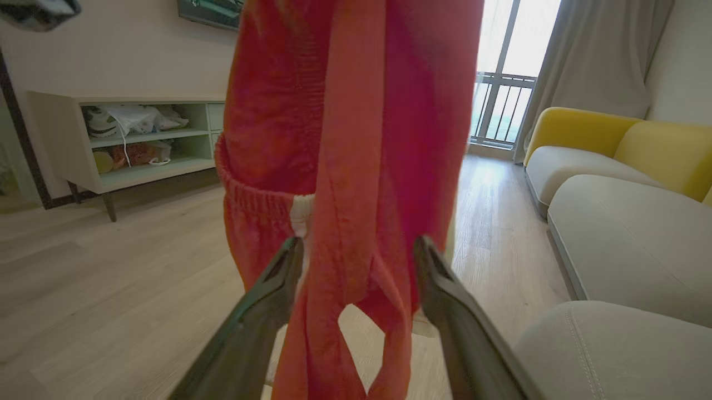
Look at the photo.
Q: Point <192, 26> or point <499, 191>, farther from camera?
A: point <499, 191>
Q: Where along the depth axis is point <154, 59>, counting from the camera? Measure in m.
A: 1.56
Q: Any idea how far point <131, 174> is from point <499, 191>? Measure in m.
A: 2.33
Q: Point <90, 214> — depth? Measure in m.
A: 1.25
Q: Is point <159, 15> nearer the camera than point <169, 243> is? Yes or no?
A: no
Q: How far away from the viewer does point <131, 174> sit? Measure in m.
A: 1.29
